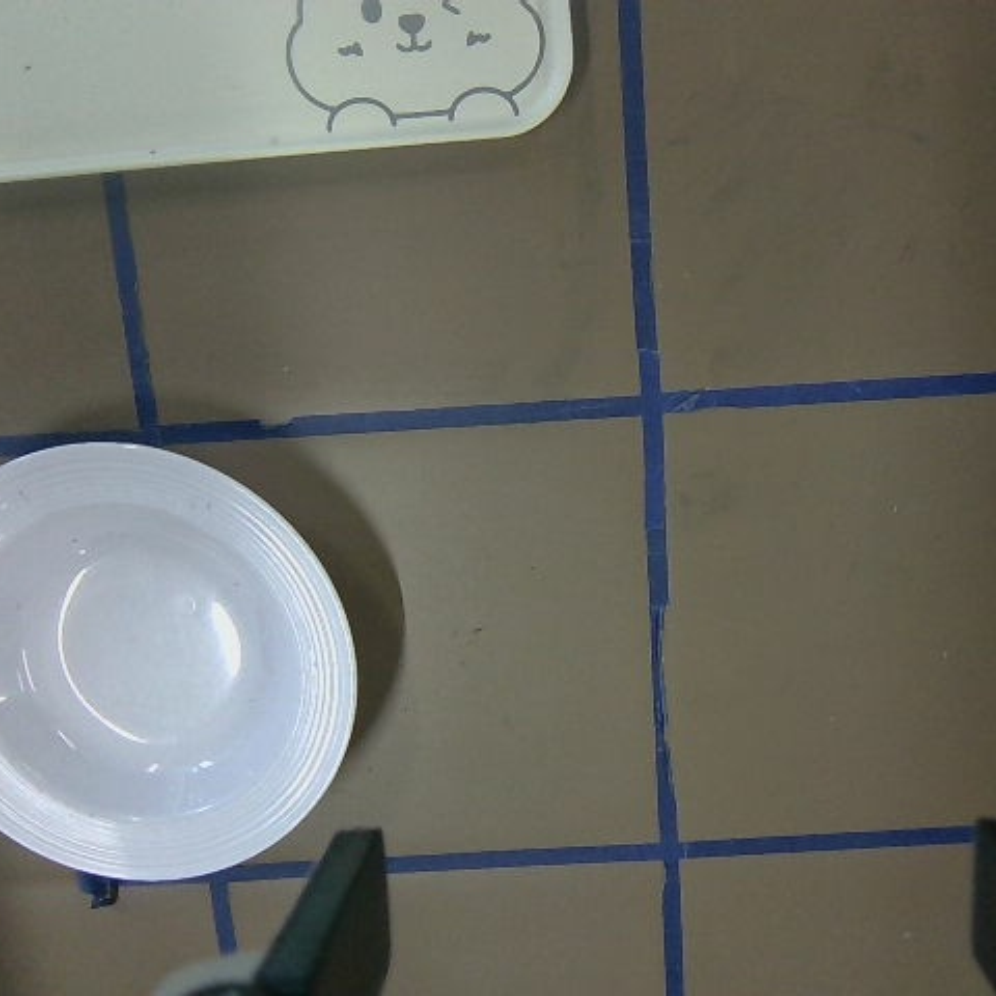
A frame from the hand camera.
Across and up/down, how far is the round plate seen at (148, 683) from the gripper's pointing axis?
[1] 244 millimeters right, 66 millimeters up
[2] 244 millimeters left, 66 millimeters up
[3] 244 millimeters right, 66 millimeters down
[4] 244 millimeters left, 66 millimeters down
[4]
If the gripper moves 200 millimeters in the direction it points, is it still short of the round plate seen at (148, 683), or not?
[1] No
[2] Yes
[2]
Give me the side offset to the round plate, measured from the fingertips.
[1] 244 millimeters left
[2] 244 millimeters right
[1]
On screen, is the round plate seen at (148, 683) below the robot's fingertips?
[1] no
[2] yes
[1]
